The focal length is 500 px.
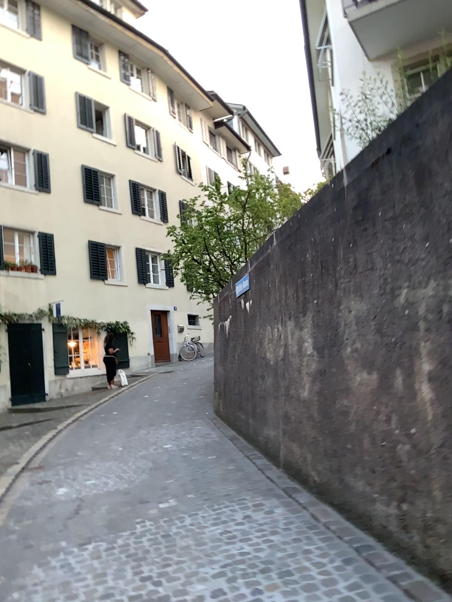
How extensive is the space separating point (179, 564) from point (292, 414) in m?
1.90

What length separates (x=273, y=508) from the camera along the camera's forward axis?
12.9 feet

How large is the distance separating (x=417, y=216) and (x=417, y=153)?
35 cm

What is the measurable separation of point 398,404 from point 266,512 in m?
1.54

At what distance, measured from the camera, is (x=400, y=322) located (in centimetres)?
296

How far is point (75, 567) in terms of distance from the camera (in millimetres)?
3338

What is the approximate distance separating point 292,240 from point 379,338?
6.20ft

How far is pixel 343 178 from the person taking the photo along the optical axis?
147 inches

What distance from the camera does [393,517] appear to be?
2953 millimetres

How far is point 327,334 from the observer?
399cm

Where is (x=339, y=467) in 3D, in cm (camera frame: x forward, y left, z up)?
(371, -84, -128)

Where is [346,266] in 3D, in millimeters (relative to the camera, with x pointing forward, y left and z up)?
(3680, -889, 211)

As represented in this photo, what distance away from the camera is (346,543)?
317 cm

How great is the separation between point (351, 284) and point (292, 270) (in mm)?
1280

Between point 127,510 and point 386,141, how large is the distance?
3.57 meters

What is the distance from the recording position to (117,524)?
13.1 feet

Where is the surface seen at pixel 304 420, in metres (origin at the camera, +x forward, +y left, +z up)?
(4.44, -0.70, -1.12)

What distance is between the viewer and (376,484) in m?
3.16
